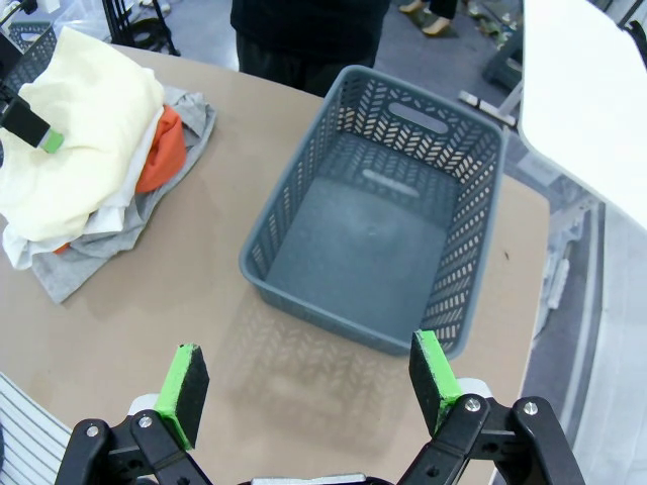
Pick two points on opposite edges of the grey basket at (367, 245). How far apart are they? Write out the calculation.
Real size ≈ 22.1 cm
Edge pixels: (284, 172), (486, 256)
Apparent size = √((486 - 284)² + (256 - 172)²) = 219 px
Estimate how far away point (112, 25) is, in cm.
125.1
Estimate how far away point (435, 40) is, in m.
1.957
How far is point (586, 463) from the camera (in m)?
1.059
